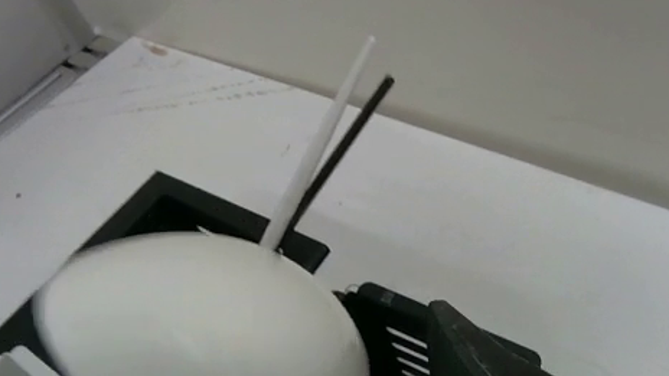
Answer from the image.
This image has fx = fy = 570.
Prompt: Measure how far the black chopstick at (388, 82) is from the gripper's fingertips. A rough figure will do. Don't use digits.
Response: Eight centimetres.

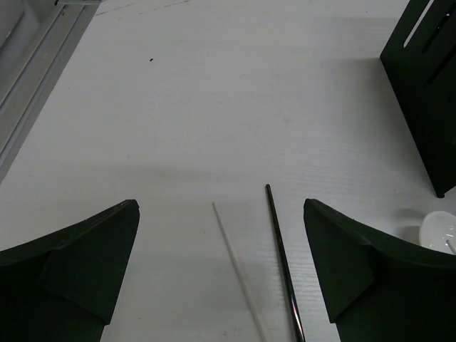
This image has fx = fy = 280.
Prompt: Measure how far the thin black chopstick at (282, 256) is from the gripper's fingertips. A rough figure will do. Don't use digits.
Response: Eight centimetres.

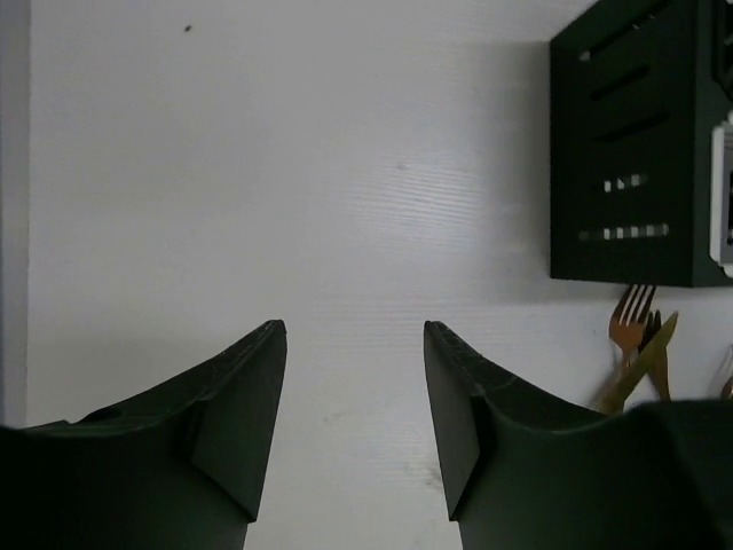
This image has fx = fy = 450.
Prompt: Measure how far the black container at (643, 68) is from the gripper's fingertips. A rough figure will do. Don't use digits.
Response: Twenty-four centimetres.

